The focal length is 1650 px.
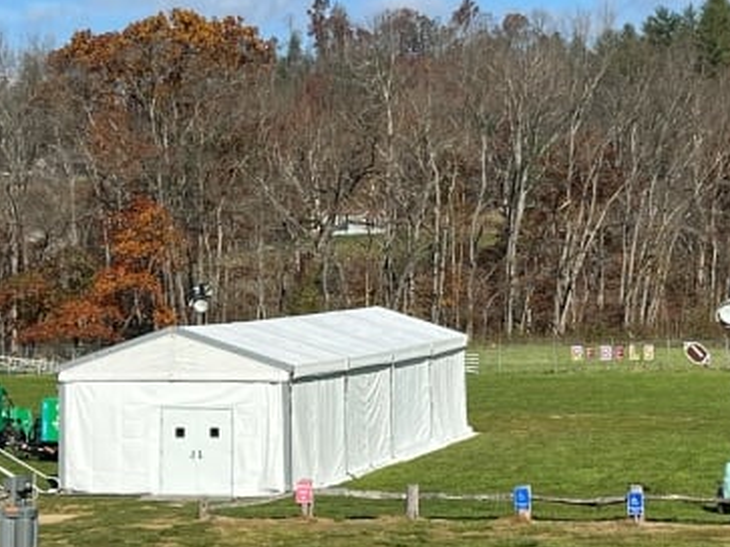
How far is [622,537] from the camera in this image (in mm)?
28886

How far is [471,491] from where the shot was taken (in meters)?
35.7

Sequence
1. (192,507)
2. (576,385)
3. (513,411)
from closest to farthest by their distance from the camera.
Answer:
(192,507), (513,411), (576,385)

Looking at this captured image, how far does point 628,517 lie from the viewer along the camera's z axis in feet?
100

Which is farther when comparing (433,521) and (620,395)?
(620,395)

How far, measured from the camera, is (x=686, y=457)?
135ft

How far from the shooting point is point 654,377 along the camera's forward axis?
229 ft

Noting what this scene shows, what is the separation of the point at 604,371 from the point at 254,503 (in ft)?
138

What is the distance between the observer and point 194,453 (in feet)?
120

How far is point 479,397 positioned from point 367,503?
28.5 meters

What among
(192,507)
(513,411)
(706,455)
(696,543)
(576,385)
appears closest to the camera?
(696,543)

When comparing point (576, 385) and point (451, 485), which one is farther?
point (576, 385)

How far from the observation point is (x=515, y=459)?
137 ft

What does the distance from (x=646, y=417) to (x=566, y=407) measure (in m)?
5.01

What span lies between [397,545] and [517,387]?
126ft

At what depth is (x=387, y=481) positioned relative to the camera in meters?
38.2

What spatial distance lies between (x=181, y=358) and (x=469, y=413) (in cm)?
2123

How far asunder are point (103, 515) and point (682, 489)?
12.2 meters

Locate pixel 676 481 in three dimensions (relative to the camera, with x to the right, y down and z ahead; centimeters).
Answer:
(691, 462, 3643)

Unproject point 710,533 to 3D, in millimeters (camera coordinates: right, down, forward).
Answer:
(6134, 4619, 29138)

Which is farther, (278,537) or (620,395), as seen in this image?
(620,395)

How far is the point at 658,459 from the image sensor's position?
40676mm

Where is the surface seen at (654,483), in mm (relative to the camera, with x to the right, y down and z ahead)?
(6378, 4629, 36198)
